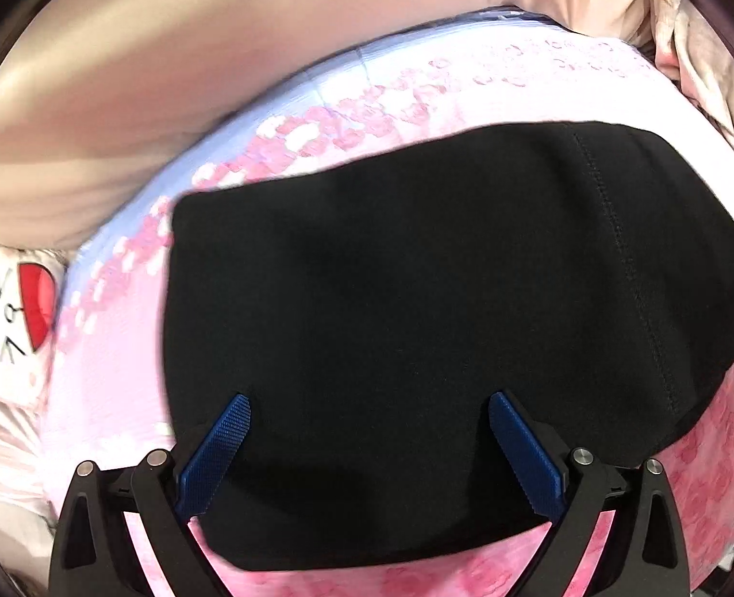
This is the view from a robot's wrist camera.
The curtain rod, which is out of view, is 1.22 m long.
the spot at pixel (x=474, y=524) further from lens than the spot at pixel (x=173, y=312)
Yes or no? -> No.
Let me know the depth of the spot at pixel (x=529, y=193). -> 13.3 cm.
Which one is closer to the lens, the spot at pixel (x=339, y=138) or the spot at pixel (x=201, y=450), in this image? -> The spot at pixel (x=201, y=450).
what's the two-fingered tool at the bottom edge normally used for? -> picking up and holding things
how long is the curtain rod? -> 1.22 m
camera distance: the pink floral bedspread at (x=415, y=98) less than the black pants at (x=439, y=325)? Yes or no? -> No.
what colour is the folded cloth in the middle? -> black
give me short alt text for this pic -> A folded piece of cloth lying on a floral bedspread.
